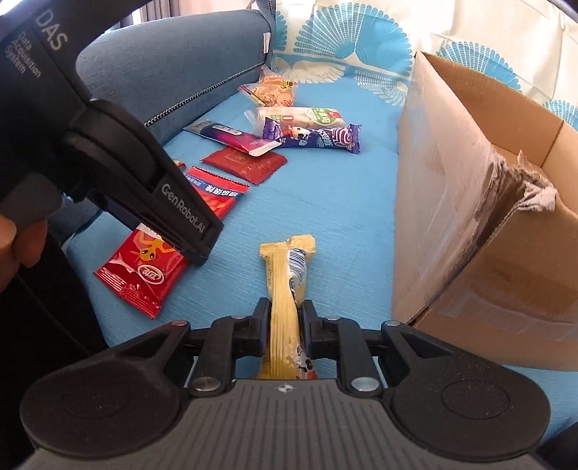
How far is the thin yellow snack stick at (287, 289) from the open cardboard box at (488, 203)? A rough figure will do. Use a full sentence.
=> The distance from the thin yellow snack stick at (287, 289) to the open cardboard box at (488, 203) is 4 inches.
Report the depth value at pixel (322, 76). A rough figure will do. Use a full sentence.
=> Pixel (322, 76) appears at a camera distance of 20 inches.
depth from camera for pixel (448, 306)
A rough figure will do. Use a full sentence.
=> The distance from the camera to pixel (448, 306) is 5 inches.
How long would a straight line from pixel (448, 306) to the red packet at (145, 268) be? A rough figure will do. Tell me briefly.
=> Straight-line distance, pixel (448, 306) to the red packet at (145, 268): 8 inches.
Checking: how far is the open cardboard box at (488, 203) from my camera right now? A rough figure will do. Use a full sentence.
=> The open cardboard box at (488, 203) lies at roughly 3 inches from the camera.
What is the depth value of the thin yellow snack stick at (287, 289)? A rough figure will do. Use a full sentence.
=> In this image, the depth of the thin yellow snack stick at (287, 289) is roughly 5 inches.
Along the camera's depth axis, how much farther is pixel (239, 36) than pixel (218, 376)? A rough figure will do. Use a full sentence.
=> Relative to the camera, pixel (239, 36) is deeper than pixel (218, 376) by 13 inches.
